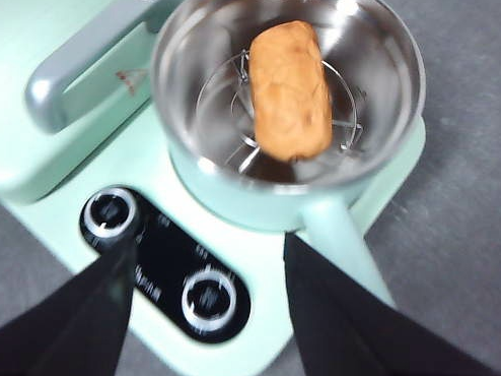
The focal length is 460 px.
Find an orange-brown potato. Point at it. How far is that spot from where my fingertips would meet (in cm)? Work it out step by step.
Where the fingertips would meet: pixel (210, 249), depth ≈ 12.3 cm
Orange-brown potato: pixel (290, 89), depth ≈ 26.2 cm
Forward = object depth − fingertip depth = 26.2 − 12.3 = 13.9 cm
Right of the fingertips ≈ 4.7 cm
Down from the fingertips ≈ -5.8 cm
Straight-line distance = √(forward² + right² + down²) = √(13.9² + 4.7² + (-5.8)²) = 15.8 cm
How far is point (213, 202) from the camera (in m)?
0.29
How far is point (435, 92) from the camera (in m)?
0.41
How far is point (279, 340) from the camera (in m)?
0.28
